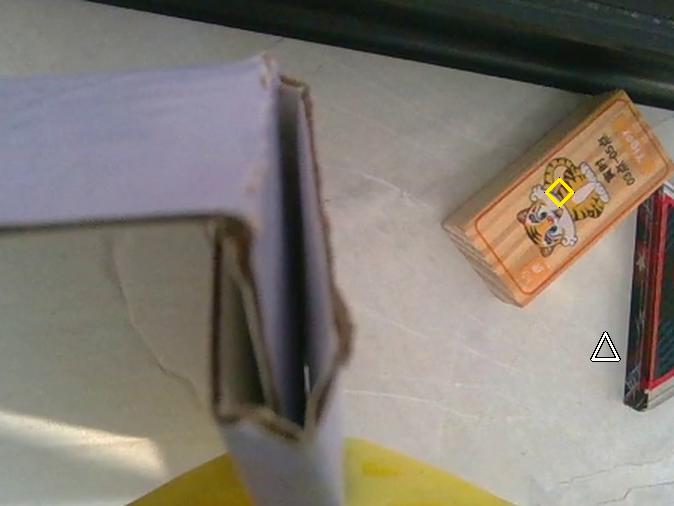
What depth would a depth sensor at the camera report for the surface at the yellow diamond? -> It's 16.0 cm away.
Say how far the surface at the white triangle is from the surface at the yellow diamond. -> roughly 5.6 cm
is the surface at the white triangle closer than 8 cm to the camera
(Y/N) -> N
